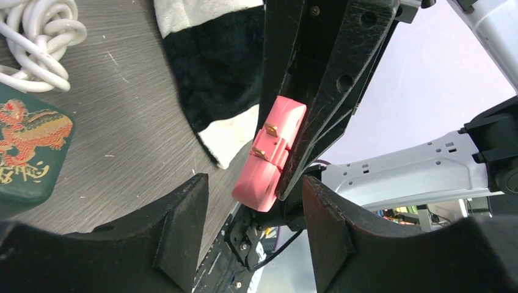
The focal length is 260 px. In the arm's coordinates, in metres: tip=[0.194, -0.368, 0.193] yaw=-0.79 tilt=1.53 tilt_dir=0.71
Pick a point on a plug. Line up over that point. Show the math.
Plug: pixel (271, 155)
Where the gripper would land: (254, 179)
Offset right in the picture ~ -0.013 m, after correcting for the viewing angle (in raw pixels, the point is right of the landing spot)
Offset up in the picture ~ 0.002 m
Picture right, in the arm's axes = (cos(yaw), sin(yaw)) = (cos(-0.79), sin(-0.79)) = (0.704, -0.710)
Picture up, in the arm's axes = (-sin(yaw), cos(yaw)) = (0.710, 0.704)
Move = offset right * picture right + offset up * picture up = -0.013 * (0.704, -0.710) + 0.002 * (0.710, 0.704) = (-0.008, 0.011) m
Target = tip + move = (0.194, -0.368) + (-0.008, 0.011) = (0.186, -0.357) m
Distance to move = sqrt((-0.008)**2 + 0.011**2) = 0.014 m
Lined up before moving (within 0.02 m)? 0.014 < 0.02, so yes
